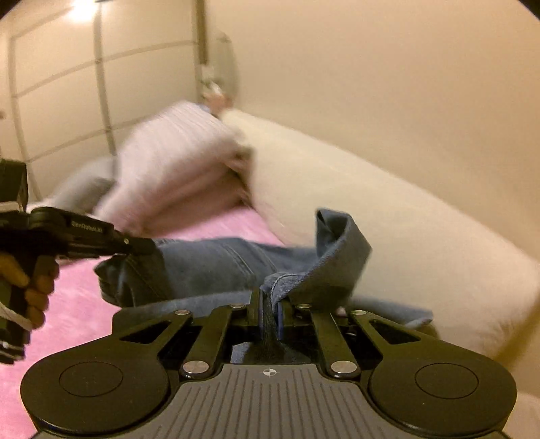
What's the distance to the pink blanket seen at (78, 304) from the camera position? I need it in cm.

Roughly 58.1 cm.

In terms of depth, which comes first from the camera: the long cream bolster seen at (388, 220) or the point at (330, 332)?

The point at (330, 332).

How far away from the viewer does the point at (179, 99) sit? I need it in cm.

Roughly 179.1 cm.

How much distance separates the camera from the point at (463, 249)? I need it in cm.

Roughly 32.2 cm.

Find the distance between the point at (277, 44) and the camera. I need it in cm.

Roughly 77.6 cm.

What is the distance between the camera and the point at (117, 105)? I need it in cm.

Roughly 156.9 cm.

